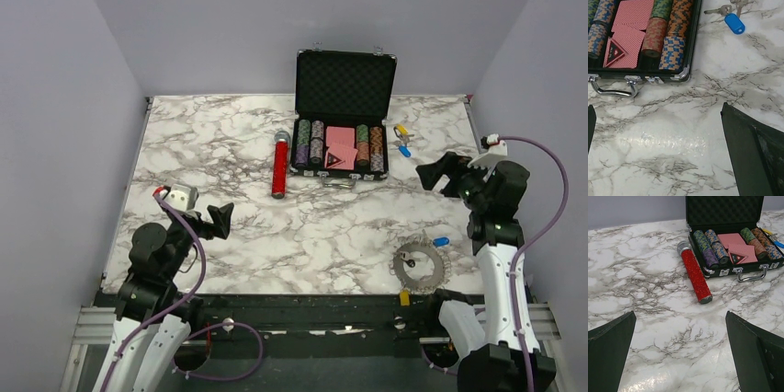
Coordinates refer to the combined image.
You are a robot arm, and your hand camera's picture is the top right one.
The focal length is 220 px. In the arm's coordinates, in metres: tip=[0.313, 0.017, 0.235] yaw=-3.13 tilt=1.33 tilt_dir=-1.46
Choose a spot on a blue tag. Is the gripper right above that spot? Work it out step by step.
Blue tag: at (735, 24)
Spot straight below the gripper: (717, 151)
Offset right in the picture ~ 0.058 m
Offset up in the picture ~ 0.215 m
Picture right, in the arm's axes = (cos(yaw), sin(yaw)) = (cos(-3.13), sin(-3.13)) = (-1.000, -0.012)
Picture up, in the arm's axes = (-sin(yaw), cos(yaw)) = (0.012, -1.000)
Move = offset right * picture right + offset up * picture up = 0.058 * (-1.000, -0.012) + 0.215 * (0.012, -1.000) = (-0.055, -0.216) m
Goal = tip + move = (0.313, 0.017) + (-0.055, -0.216) = (0.258, -0.199) m
Distance to move = sqrt((-0.055)**2 + (-0.216)**2) = 0.223 m
Lined up (within 0.02 m)? 0.223 >= 0.02, so no
